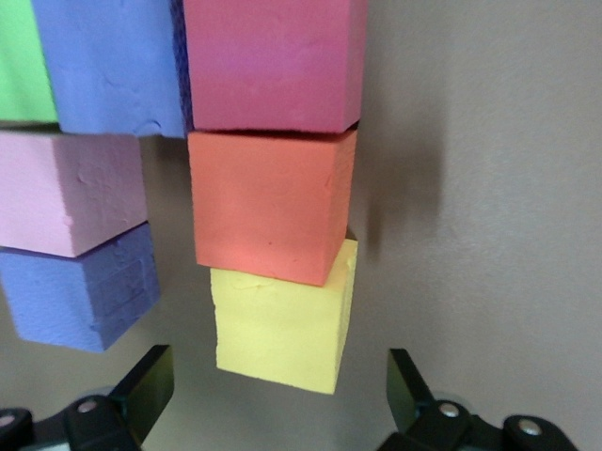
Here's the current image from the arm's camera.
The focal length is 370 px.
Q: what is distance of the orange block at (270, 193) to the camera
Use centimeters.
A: 14.5
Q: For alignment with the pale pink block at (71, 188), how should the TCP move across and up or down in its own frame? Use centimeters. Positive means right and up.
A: -10.2, 8.1
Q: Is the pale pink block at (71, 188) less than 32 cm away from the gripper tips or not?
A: yep
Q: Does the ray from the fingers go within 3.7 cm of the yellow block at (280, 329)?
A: yep
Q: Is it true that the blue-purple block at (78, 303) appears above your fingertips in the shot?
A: yep
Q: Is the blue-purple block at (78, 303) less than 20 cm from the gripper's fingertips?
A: yep
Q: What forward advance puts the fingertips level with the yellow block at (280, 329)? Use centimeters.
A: 0.7
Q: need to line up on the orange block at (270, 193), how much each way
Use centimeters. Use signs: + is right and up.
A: -0.3, 7.8
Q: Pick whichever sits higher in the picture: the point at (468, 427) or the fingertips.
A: the fingertips
